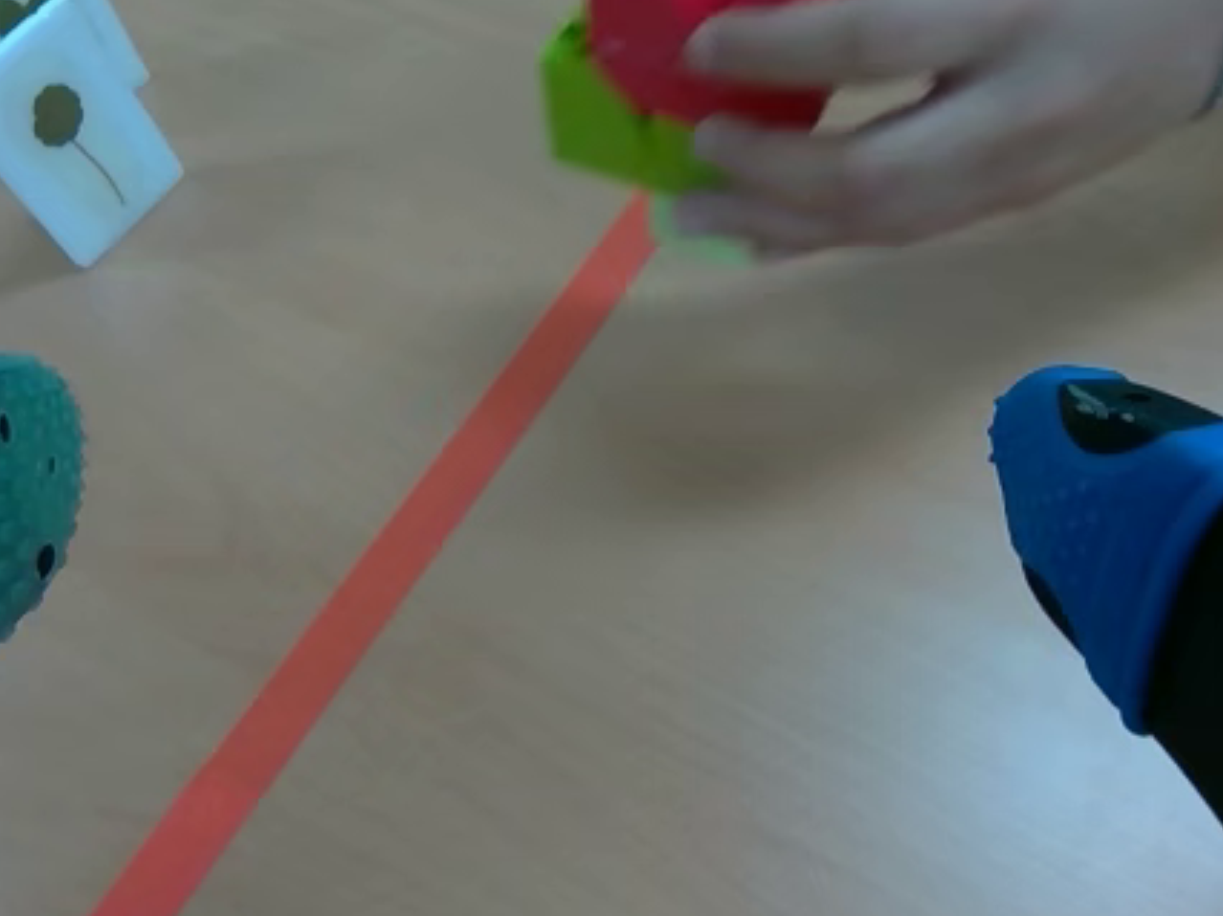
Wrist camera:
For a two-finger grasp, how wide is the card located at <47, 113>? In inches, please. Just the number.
2.2
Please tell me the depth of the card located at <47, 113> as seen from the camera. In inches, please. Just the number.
15.3
